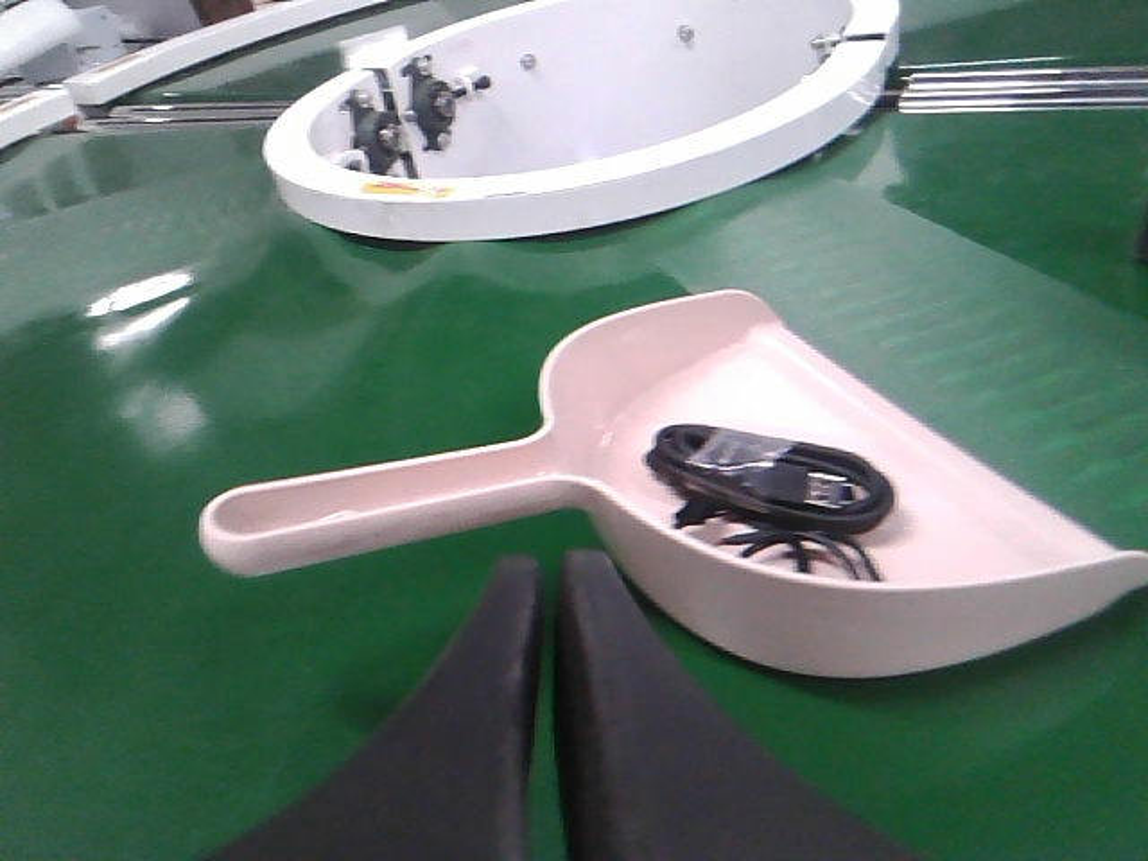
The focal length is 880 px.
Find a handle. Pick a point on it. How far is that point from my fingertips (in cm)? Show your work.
Where the fingertips would meet: at (552, 610), depth: about 12.0 cm
Handle: at (300, 521), depth: about 28.6 cm
Ahead = object depth - fingertip depth = 28.6 - 12.0 = 16.6 cm
Right of the fingertips: about -8.0 cm
Down from the fingertips: about 1.2 cm
Distance = sqrt(ahead^2 + right^2 + down^2) = sqrt(16.6^2 + (-8.0)^2 + 1.2^2) = 18.5 cm
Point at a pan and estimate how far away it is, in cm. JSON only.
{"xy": [958, 512], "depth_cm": 34.5}
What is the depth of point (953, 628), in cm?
26.6
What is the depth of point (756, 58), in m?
1.017
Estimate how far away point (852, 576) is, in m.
0.320
